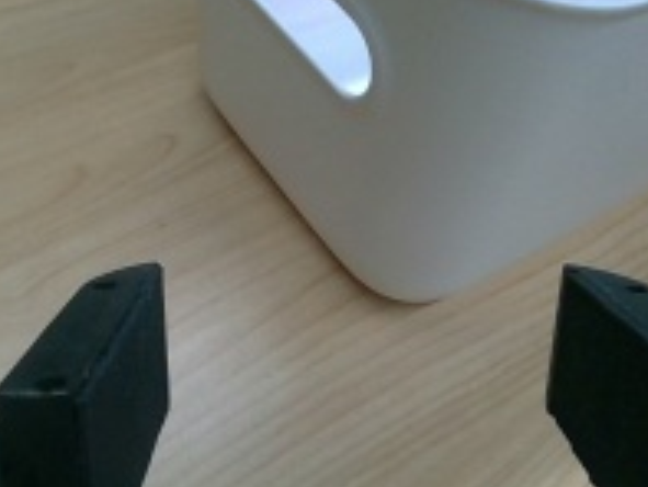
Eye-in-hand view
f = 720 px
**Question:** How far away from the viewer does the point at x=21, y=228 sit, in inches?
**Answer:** 10.8in

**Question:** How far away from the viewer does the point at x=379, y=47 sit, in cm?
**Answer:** 20.1cm

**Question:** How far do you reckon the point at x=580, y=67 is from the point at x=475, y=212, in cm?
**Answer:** 6.3cm

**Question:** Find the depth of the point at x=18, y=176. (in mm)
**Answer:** 289mm

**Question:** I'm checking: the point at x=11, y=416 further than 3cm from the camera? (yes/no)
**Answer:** Yes

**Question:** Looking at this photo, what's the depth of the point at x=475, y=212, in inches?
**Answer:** 9.2in

